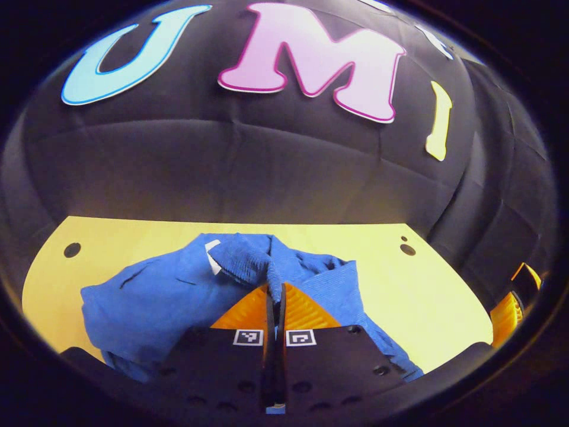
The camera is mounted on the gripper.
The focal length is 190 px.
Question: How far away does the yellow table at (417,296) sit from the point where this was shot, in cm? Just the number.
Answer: 30.4

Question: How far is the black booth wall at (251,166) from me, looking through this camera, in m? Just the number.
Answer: 0.357

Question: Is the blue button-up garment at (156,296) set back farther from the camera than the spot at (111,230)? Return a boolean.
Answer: false

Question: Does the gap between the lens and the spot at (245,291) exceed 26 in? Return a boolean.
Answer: false

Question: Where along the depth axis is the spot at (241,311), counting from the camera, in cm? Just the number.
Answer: 9.5

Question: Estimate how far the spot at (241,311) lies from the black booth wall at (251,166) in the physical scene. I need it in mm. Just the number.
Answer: 315

